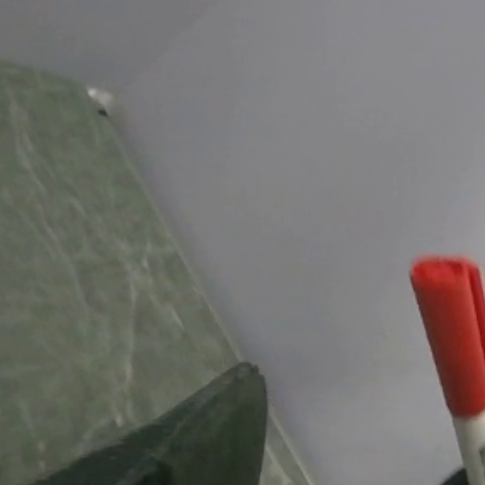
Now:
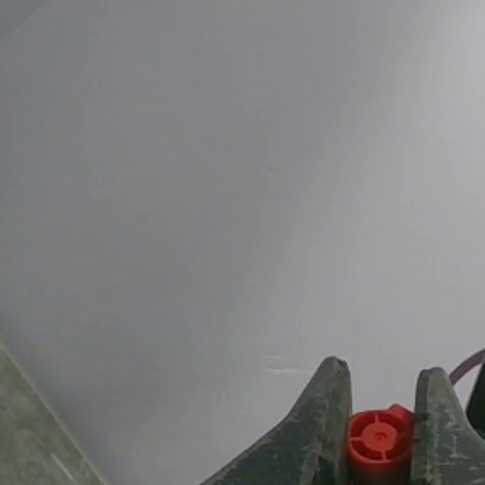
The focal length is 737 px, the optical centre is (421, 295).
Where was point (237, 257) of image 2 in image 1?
[417, 222]
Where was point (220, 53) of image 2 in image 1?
[415, 15]
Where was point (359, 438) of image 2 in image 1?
moved
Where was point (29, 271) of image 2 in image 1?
[228, 223]
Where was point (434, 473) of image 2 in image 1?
on the gripper
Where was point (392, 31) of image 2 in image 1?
out of view
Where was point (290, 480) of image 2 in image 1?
on the gripper
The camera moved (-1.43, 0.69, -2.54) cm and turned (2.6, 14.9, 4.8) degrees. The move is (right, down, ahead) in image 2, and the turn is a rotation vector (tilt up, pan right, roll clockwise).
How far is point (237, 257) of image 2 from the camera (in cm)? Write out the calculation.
In image 1: (417, 222)
Lens distortion: small
Without the rotation = (417, 222) rotated by (-2.6, -14.9, -4.8) degrees = (216, 263)
Parallax in x = 216 - 237 = -21 px
Pixels from centre = 216 - 421 = -205 px
Depth = (focal length * move right - pixels from centre * move ahead) / parallax = (737 * (-1.43) - (-205) * (-2.54)) / (-21) = (-1053.91 - 520.7) / (-21) = -1574.61 / (-21) = 75.0 cm
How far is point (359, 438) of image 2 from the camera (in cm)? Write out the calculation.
In image 1: it moved, so can't triangulate
Estimated depth ≈ 11.0 cm
